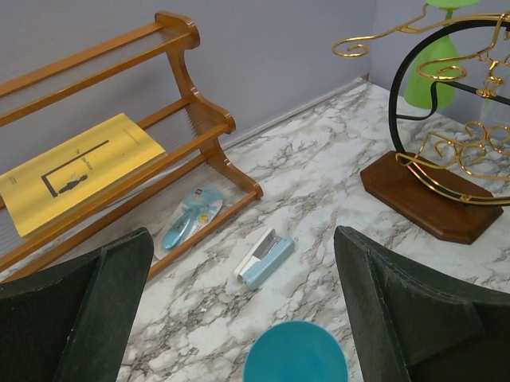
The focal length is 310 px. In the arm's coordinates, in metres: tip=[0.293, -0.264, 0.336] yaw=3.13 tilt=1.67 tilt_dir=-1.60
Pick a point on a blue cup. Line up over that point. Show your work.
Blue cup: pixel (296, 352)
Spot straight below the gripper: (277, 360)
Gap right in the picture ≈ 0.017 m
Gap up in the picture ≈ 0.008 m
Picture right, in the arm's axes = (cos(yaw), sin(yaw)) = (cos(3.13), sin(3.13)) = (-1.000, 0.012)
Picture up, in the arm's axes = (-sin(yaw), cos(yaw)) = (-0.012, -1.000)
Move = gap right × picture right + gap up × picture up = 0.017 × (-1.000, 0.012) + 0.008 × (-0.012, -1.000) = (-0.017, -0.008) m
Target = tip + move = (0.293, -0.264) + (-0.017, -0.008) = (0.276, -0.272) m
Distance to move = √((-0.017)² + (-0.008)²) = 0.019 m
Lined up before the move (within 0.02 m)? 0.019 < 0.02, so yes
